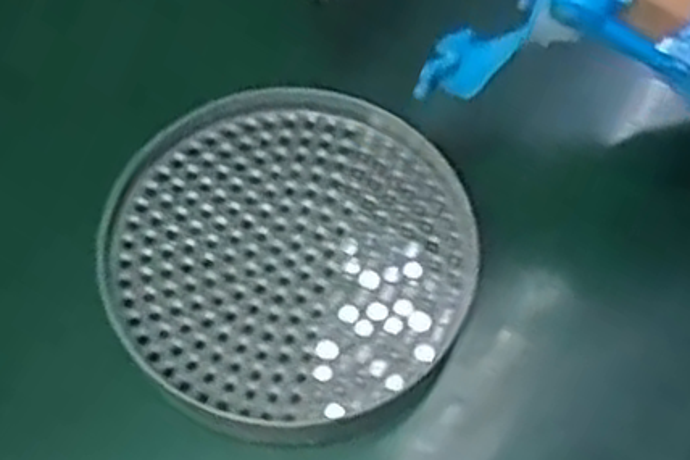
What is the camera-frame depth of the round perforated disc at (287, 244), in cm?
34.6
